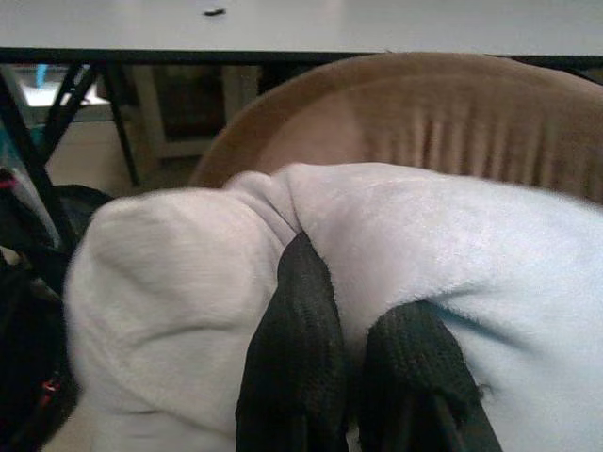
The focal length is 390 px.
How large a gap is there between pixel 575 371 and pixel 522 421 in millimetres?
15

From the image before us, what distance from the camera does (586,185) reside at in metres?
0.589

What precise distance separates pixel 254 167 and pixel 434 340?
446 mm

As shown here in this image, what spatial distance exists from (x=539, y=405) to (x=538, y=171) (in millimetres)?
629

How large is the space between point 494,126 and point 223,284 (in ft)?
2.049

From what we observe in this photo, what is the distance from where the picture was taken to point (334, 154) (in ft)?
1.853

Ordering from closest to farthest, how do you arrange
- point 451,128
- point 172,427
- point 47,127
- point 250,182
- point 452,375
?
point 452,375 < point 172,427 < point 250,182 < point 451,128 < point 47,127

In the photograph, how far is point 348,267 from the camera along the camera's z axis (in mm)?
75

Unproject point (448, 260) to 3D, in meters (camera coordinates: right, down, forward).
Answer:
(0.026, 0.006, 0.070)

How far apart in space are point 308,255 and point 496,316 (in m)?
0.039

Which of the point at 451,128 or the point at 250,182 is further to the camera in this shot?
the point at 451,128

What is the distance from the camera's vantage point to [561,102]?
593mm

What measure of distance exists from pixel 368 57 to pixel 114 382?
62.7 cm

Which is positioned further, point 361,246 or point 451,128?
point 451,128

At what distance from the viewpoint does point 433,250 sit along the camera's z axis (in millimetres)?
70

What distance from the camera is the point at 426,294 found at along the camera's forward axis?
0.068 m

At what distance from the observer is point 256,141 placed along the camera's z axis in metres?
0.509

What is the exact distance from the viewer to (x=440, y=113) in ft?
1.963

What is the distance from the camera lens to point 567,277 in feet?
0.258

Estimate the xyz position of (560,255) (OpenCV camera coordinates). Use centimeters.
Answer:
(5.3, 0.6, 7.9)

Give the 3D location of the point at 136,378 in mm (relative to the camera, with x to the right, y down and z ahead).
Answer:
(-41, 36, 92)

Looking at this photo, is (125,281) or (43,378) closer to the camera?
(125,281)

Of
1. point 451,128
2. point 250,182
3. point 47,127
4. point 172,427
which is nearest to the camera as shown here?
point 172,427
